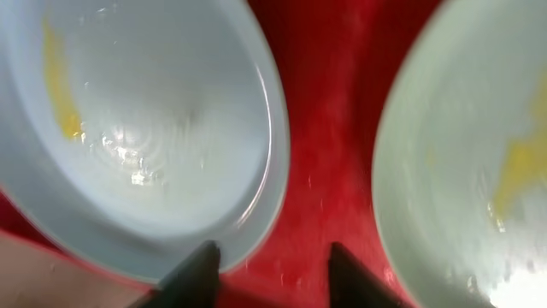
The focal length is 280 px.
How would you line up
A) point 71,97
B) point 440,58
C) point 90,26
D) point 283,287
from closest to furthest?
point 440,58, point 90,26, point 71,97, point 283,287

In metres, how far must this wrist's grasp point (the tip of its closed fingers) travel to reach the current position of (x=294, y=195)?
0.048

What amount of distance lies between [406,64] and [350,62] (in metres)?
0.020

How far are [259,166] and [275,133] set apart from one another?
0.69 inches

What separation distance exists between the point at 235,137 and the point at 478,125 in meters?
0.096

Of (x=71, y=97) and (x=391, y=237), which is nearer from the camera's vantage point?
(x=391, y=237)

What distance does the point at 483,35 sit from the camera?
0.301 ft

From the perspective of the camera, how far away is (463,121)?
10.3cm

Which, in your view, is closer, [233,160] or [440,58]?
[440,58]

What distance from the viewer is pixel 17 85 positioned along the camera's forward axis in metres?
0.154

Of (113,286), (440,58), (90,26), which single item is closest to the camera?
(440,58)

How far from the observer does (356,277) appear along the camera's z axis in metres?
0.067

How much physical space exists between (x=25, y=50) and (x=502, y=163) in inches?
8.77

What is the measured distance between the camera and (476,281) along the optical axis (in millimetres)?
122

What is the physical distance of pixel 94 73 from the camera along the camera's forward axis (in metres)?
0.133

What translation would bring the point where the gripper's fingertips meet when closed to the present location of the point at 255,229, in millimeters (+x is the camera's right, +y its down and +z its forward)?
(-8, 5, 48)

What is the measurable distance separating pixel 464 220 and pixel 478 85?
0.181 feet

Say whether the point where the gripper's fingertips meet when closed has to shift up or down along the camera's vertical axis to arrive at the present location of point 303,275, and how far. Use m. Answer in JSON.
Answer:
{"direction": "down", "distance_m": 0.035}

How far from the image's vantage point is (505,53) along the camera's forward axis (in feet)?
0.304

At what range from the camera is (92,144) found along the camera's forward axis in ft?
0.496

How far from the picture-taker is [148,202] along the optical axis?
0.155 meters

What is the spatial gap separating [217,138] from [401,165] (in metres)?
0.081

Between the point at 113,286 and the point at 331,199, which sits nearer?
the point at 331,199

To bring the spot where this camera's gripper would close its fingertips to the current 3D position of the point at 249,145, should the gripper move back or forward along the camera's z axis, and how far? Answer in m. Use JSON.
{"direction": "forward", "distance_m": 0.029}

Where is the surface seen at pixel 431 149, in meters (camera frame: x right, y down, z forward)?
(0.064, -0.001, 0.110)

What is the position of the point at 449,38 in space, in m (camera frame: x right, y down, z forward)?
(0.061, -0.039, 0.095)

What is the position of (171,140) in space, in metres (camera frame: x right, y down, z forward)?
(-0.049, -0.006, 0.135)
